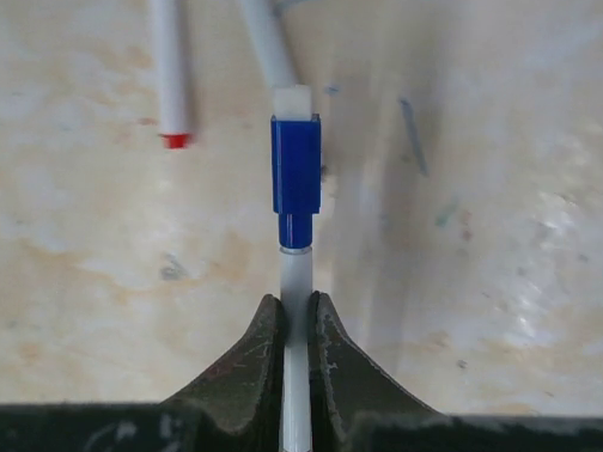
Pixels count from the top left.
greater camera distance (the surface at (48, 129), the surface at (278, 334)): surface at (48, 129)
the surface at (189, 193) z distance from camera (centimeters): 18.4
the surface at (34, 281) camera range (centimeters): 21.6
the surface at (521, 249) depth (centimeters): 15.8
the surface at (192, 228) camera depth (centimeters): 18.8
